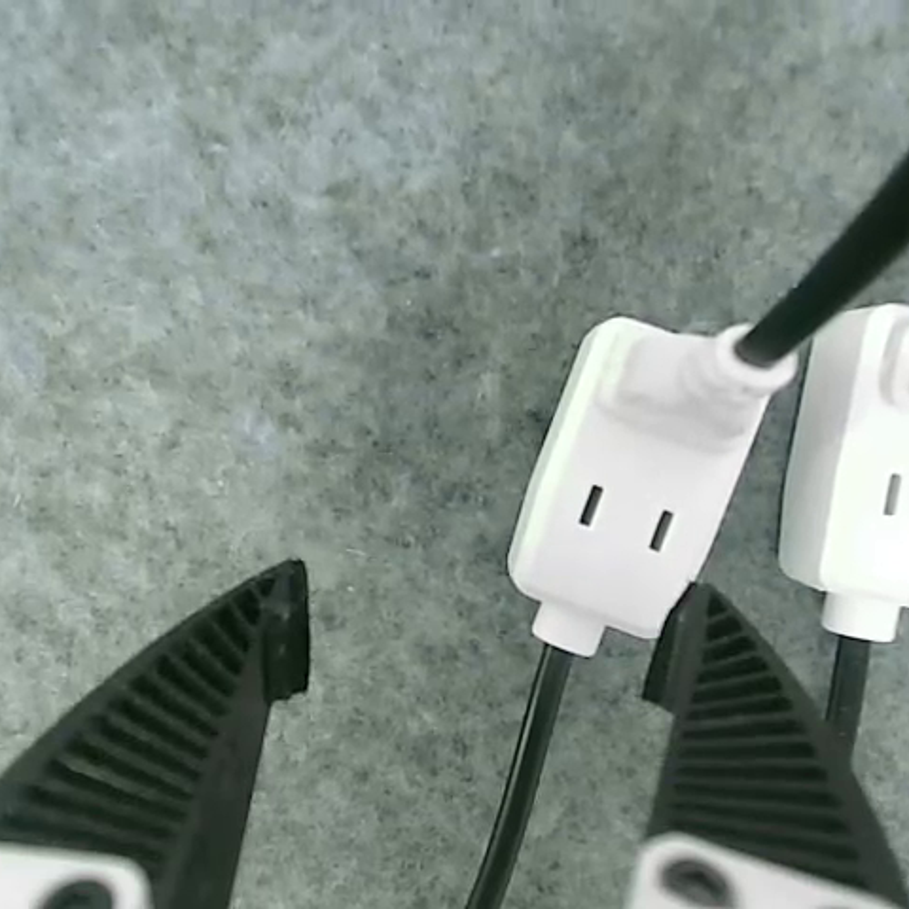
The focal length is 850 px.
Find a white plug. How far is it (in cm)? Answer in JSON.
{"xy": [684, 379], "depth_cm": 11.8}
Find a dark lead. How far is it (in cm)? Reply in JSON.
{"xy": [873, 211], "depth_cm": 7.3}
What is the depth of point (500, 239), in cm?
15.9
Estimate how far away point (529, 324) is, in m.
0.160
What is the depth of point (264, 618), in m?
0.114
